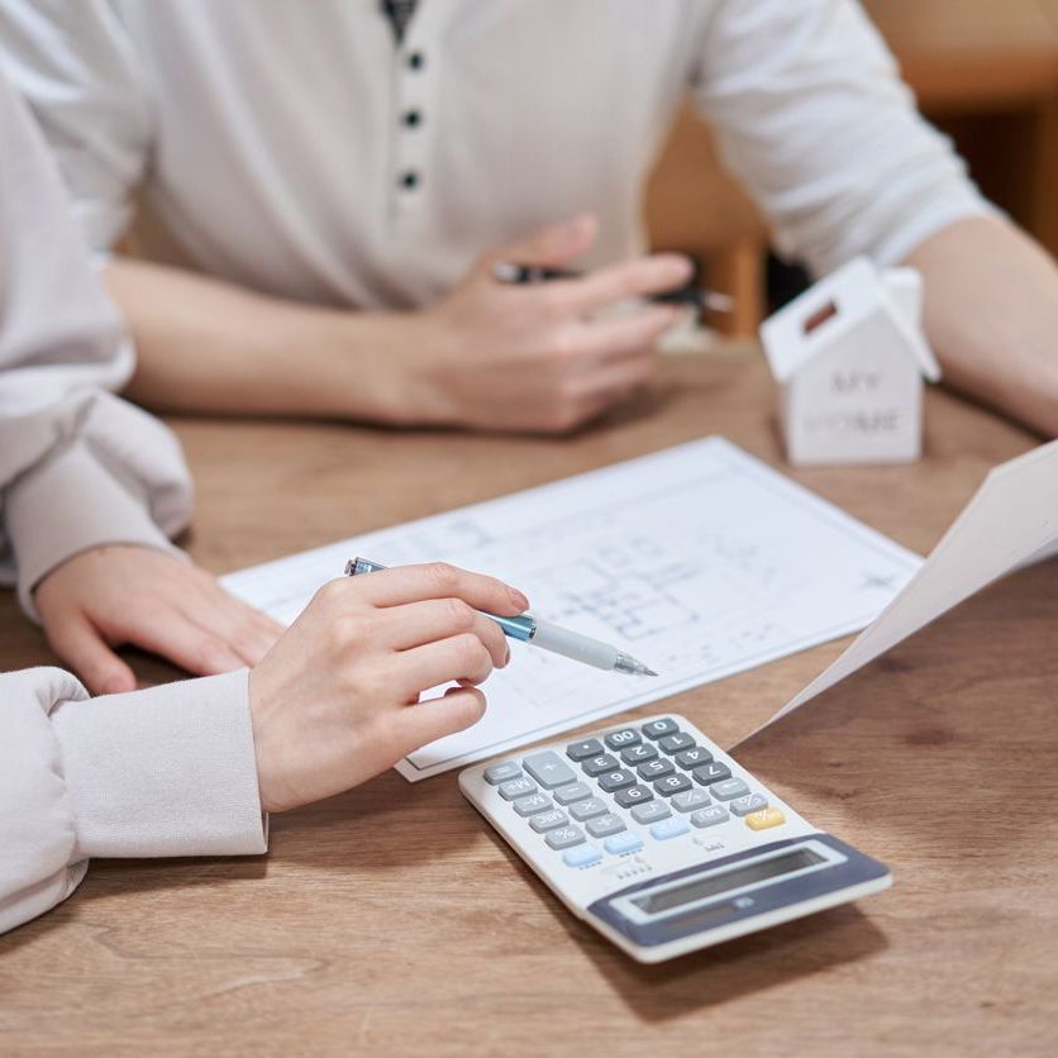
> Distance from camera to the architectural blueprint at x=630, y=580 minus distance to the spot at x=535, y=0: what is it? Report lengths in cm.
-29.1 centimeters
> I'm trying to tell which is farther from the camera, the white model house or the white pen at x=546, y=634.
The white model house
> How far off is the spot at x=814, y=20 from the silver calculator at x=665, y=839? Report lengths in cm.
72.8 centimeters
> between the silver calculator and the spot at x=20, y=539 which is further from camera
The spot at x=20, y=539
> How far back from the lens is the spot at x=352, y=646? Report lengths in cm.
86.8 centimeters
